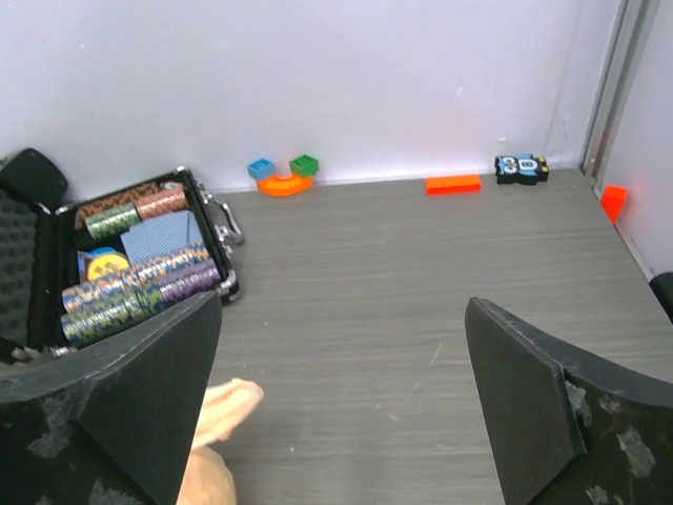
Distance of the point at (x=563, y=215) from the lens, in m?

0.582

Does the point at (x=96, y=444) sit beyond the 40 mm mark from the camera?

Yep

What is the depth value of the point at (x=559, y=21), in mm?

558

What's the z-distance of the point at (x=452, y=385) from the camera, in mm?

428

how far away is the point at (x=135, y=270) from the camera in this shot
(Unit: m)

0.544

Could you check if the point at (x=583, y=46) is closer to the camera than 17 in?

Nope

